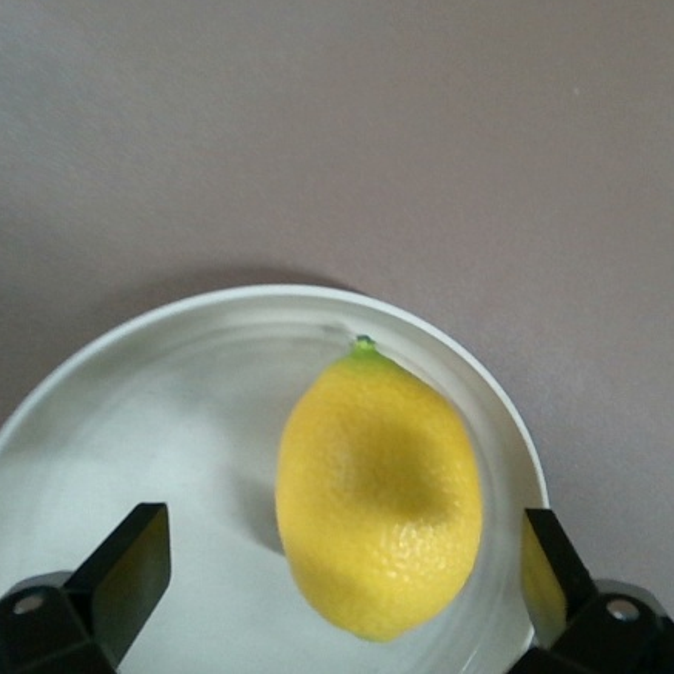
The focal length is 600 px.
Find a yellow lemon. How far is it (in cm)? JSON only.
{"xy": [380, 497], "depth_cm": 16.1}
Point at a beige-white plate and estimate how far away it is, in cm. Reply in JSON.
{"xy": [119, 398], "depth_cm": 19.3}
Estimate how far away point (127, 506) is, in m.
0.20
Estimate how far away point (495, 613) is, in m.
0.23
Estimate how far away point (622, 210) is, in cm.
24.5
